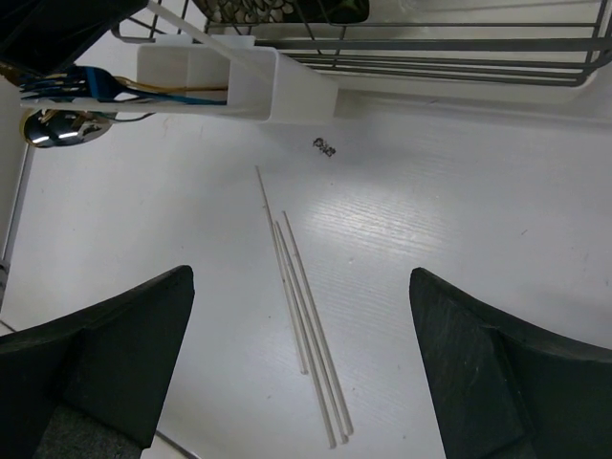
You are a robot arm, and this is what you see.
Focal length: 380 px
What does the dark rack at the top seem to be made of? It seems to be made of metal wire.
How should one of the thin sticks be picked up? Gently, gripping across its middle
How far from the camera would you say the pale chopsticks at (304, 316) is in centimeters? Answer in JSON. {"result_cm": 39.1}
Does the point at (62, 258) appear closer to the camera than the white tub at (288, 91) in this picture? Answer in JSON. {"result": false}
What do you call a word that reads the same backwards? A word that reads the same backwards is called a palindrome.
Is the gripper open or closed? Wide open
